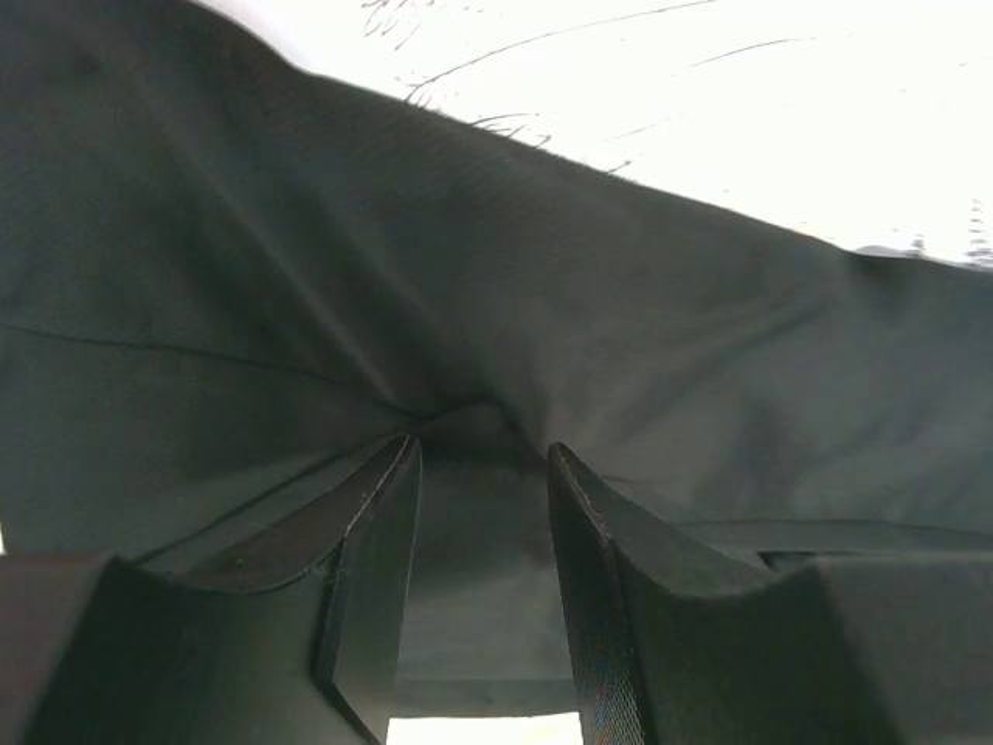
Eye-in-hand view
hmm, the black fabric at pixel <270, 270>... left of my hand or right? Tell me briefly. For the black fabric at pixel <270, 270>, it's left.
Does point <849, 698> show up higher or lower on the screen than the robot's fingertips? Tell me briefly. In the frame, point <849, 698> appears lower than the robot's fingertips.
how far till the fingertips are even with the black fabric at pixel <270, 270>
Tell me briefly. 1.7 centimeters ahead.
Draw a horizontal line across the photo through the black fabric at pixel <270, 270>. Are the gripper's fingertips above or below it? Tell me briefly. The gripper's fingertips appear below the black fabric at pixel <270, 270> in the photo.
